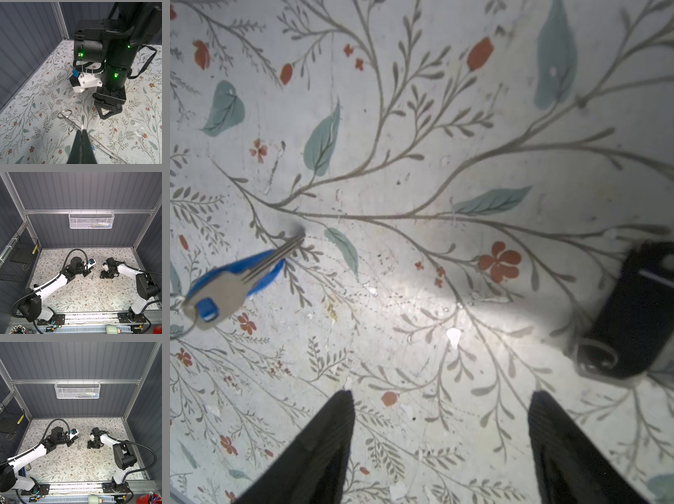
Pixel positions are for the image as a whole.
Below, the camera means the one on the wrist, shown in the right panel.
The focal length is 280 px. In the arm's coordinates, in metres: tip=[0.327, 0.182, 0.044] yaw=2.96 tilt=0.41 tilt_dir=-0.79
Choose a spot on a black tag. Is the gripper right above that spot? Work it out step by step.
Black tag: pixel (643, 310)
Spot straight below the gripper: (464, 349)
Offset right in the image ≈ 0.062 m
Offset up in the image ≈ 0.029 m
Image right, in the arm's axes = (cos(yaw), sin(yaw)) = (cos(2.96), sin(2.96)) = (-0.984, 0.181)
Image up, in the arm's axes = (-sin(yaw), cos(yaw)) = (-0.181, -0.984)
Move = offset right × image right + offset up × image up = 0.062 × (-0.984, 0.181) + 0.029 × (-0.181, -0.984) = (-0.066, -0.017) m
New position = tip + move = (0.327, 0.182) + (-0.066, -0.017) = (0.261, 0.165) m
Distance to move = √((-0.066)² + (-0.017)²) = 0.068 m
Lined up (within 0.02 m)? 0.068 ≥ 0.02, so no
